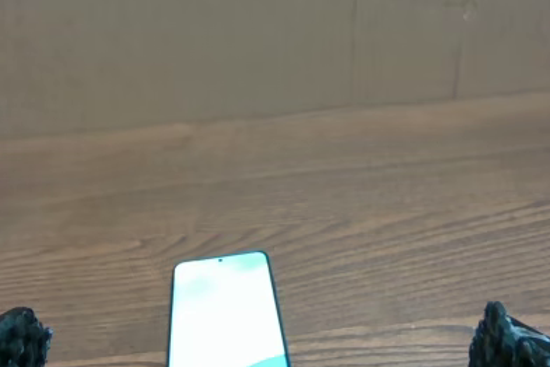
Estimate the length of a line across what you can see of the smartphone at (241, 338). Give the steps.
Physical size: about 7.4 cm
Endpoints: (170, 338), (283, 338)
Apparent size = 283 - 170 = 113 px
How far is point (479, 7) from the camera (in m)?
0.58
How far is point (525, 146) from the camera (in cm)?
50.4
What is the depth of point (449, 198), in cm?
42.8
